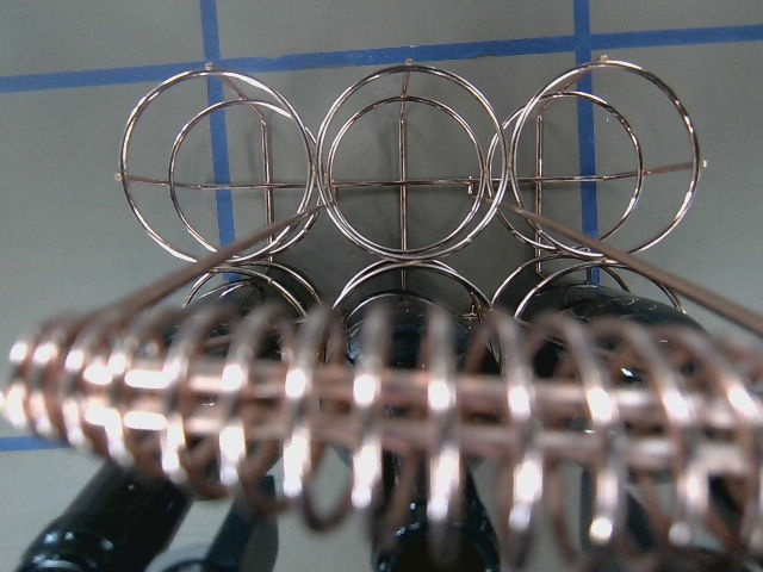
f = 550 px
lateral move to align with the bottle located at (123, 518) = 7 centimetres to the left
